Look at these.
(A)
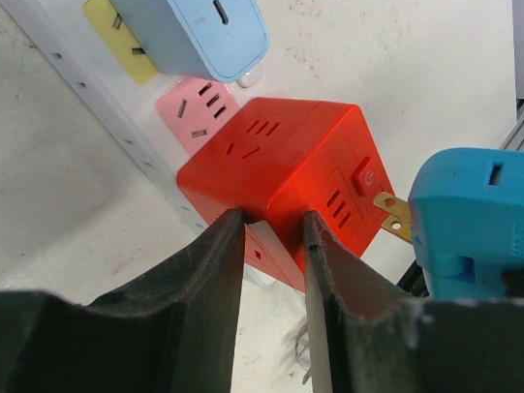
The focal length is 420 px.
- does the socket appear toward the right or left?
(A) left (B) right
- A
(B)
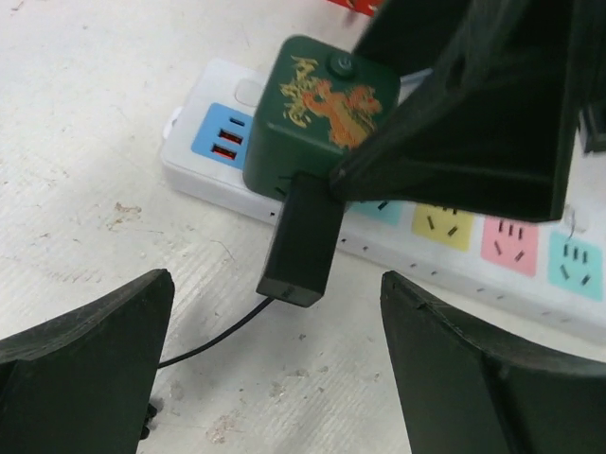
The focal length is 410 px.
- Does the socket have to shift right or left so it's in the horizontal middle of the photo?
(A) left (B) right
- A
